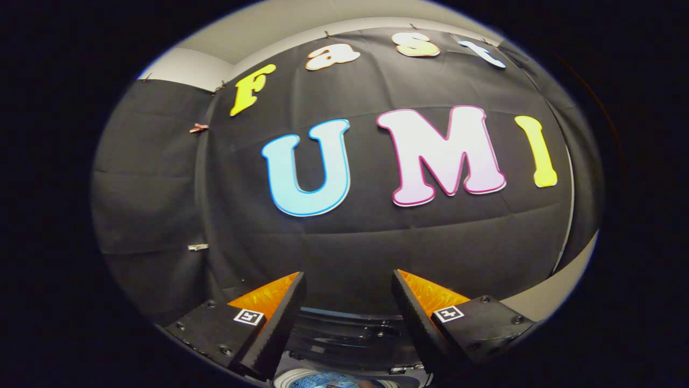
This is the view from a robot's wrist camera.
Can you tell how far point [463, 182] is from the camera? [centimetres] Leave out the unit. 38.4
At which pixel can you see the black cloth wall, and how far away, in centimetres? [350, 242], 46.3cm
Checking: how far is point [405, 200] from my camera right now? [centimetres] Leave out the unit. 42.6
